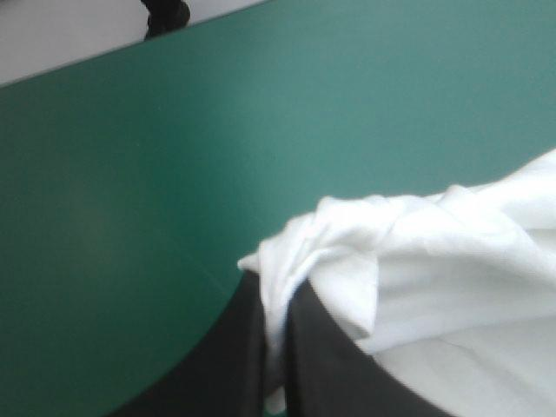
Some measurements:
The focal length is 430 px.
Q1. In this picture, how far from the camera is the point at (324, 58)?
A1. 0.40m

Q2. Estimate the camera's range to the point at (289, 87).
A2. 0.39m

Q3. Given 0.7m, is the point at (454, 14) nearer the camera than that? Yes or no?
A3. yes

